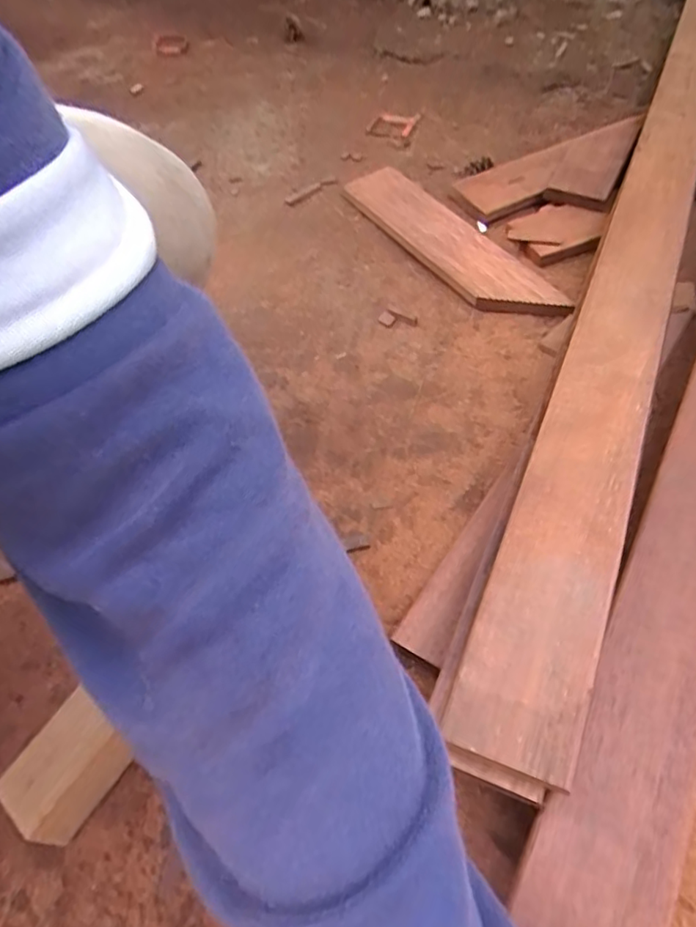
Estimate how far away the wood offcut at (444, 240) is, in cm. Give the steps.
Edge pixels: (359, 177), (550, 315)
Actual size ≈ 32.2 cm
Size in pixels = √((550 - 359)² + (315 - 177)²) = 236 px
Focal length ≈ 590 px
Distance from the camera = focal length · actual size / size in pixels = 590 · 32.2 / 236 = 80.5 cm
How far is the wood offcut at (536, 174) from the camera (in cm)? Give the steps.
Edge pixels: (451, 193), (643, 122)
Actual size ≈ 30.7 cm
Size in pixels = √((643 - 451)² + (193 - 122)²) = 205 px
Distance from the camera = focal length · actual size / size in pixels = 590 · 30.7 / 205 = 88.4 cm
